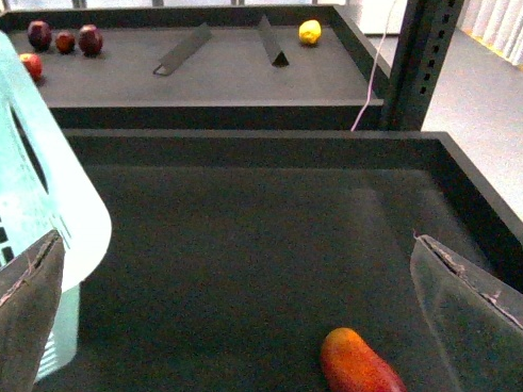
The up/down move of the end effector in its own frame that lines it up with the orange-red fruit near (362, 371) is 0.34 meters down.
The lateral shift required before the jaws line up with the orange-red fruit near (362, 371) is 0.16 meters right.
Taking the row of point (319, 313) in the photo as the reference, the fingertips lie above it.
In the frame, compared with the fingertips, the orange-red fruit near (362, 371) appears lower.
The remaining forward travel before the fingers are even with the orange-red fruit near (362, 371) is 0.19 meters.
